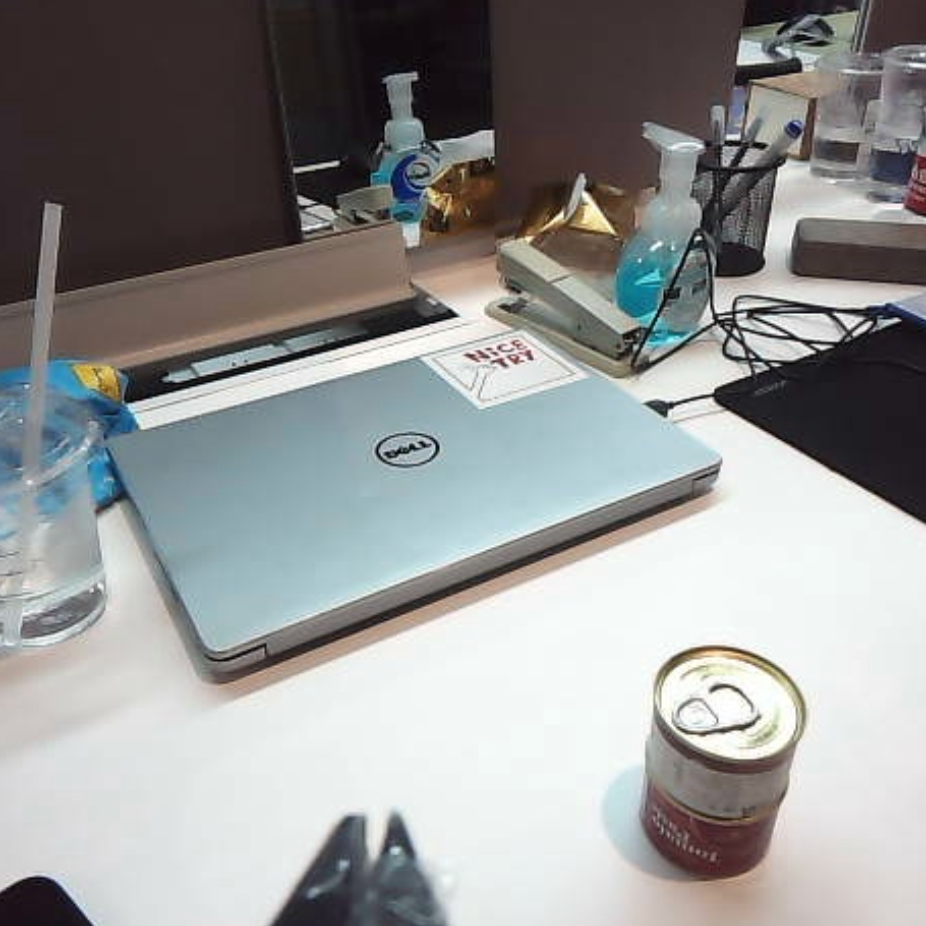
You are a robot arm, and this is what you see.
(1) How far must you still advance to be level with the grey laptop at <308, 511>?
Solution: approx. 38.3 cm
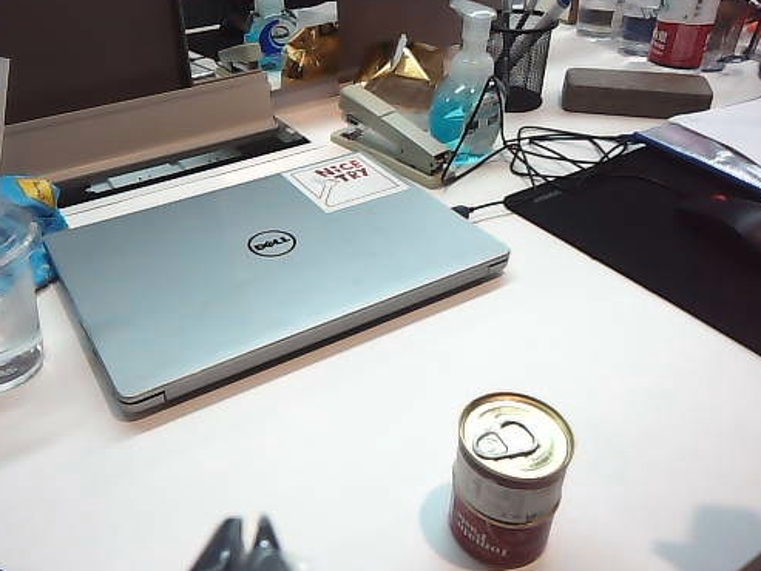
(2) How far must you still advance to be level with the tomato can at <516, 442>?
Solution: approx. 19.0 cm
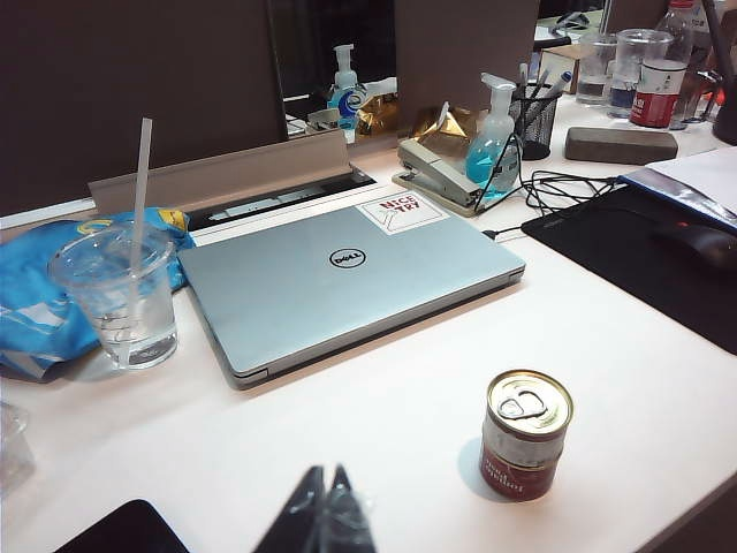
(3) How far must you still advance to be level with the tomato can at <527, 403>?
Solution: approx. 19.3 cm
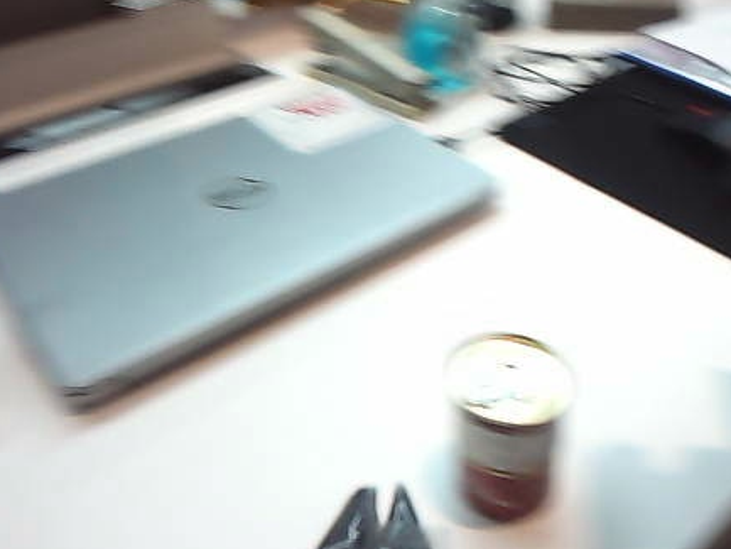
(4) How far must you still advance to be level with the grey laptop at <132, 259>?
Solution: approx. 34.8 cm
